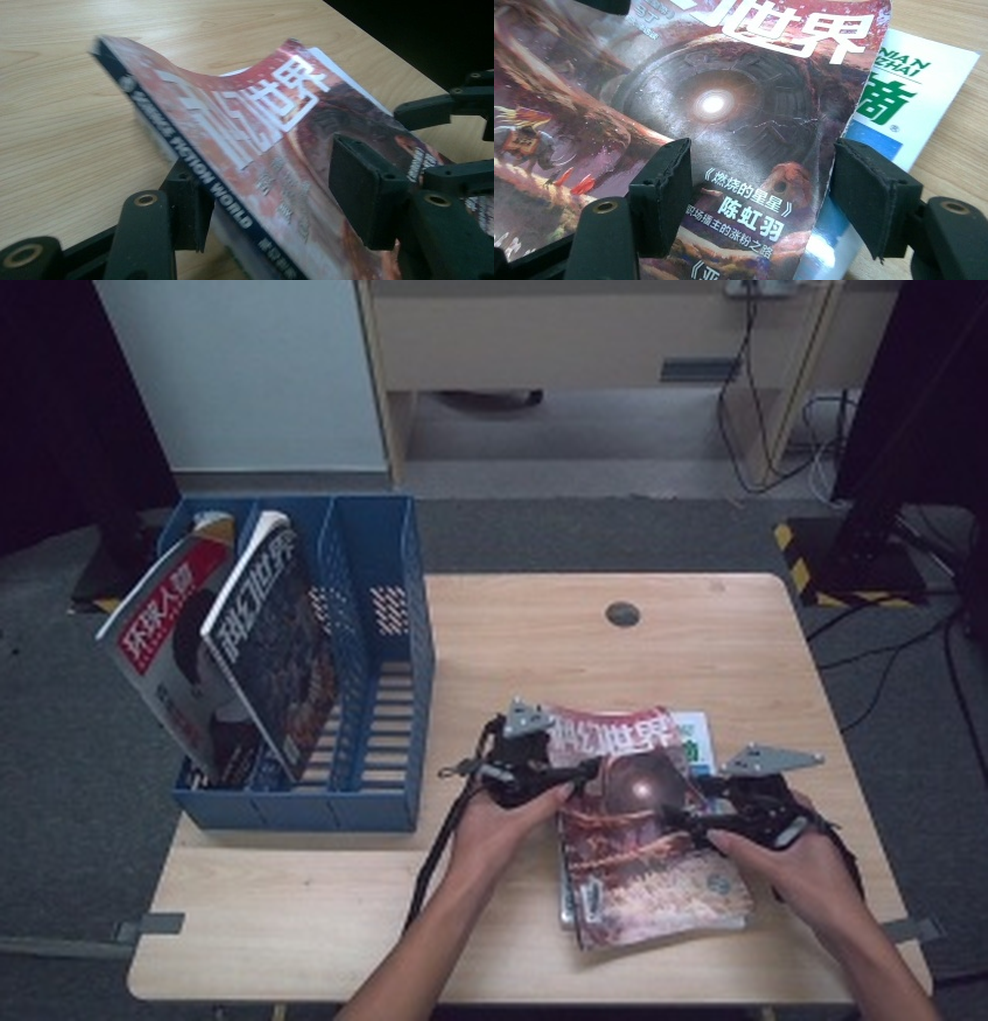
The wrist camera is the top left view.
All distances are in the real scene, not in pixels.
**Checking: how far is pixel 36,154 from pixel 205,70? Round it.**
approximately 13 centimeters

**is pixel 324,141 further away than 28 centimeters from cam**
nope

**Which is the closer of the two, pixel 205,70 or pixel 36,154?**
pixel 36,154

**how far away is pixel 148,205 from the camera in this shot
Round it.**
approximately 7 centimeters

